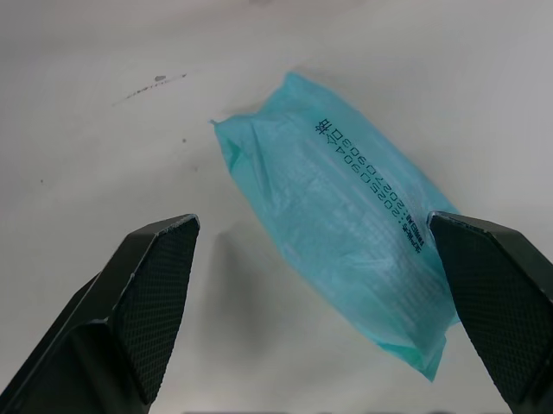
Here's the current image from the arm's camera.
Operator: Which one is closer up, the spot at pixel x=126, y=197 or the spot at pixel x=397, y=348?
Robot: the spot at pixel x=397, y=348
Operator: how far away is the spot at pixel x=235, y=325 from the camera in this shot
Use cm.
Robot: about 10.8 cm
Operator: how far past the spot at pixel x=159, y=224 is the spot at pixel x=268, y=322, depth-wise
Use cm.
Robot: about 2.2 cm
Operator: Tell me the distance from the camera to the spot at pixel x=155, y=71. Use cm.
Robot: about 13.4 cm
Operator: Could you work out the distance between the spot at pixel x=126, y=197 and the spot at pixel x=397, y=348 (cm)?
Robot: about 10.0 cm
Operator: what depth is the spot at pixel x=285, y=305 at
Use cm.
Robot: about 11.0 cm
